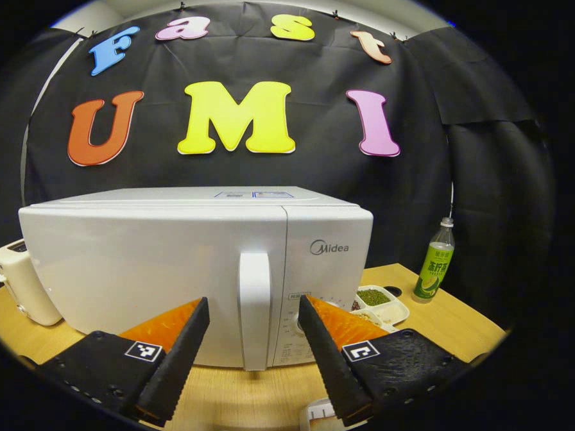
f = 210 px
Quick one: depth of the white box-shaped microwave oven at column 196, row 267? Measure in centimeters. Approximately 13.1 cm.
Is the distance from the camera to the spot at column 407, row 295 greater than the distance to the spot at column 99, row 207? Reply YES or NO. YES
The spot at column 118, row 101 to the white box-shaped microwave oven at column 196, row 267, how far? Measure in centimeters. Approximately 69.3 cm.
what depth is the spot at column 282, row 210 at
Measure in centimeters. I'd say 13.9 cm.
Estimate the distance that separates the spot at column 221, row 84 and the spot at column 282, row 210. Measure in centimeters. About 59.3 cm.
I want to know how far the spot at column 118, row 101 is from the camera. Measure in centimeters. Estimated at 37.9 cm.
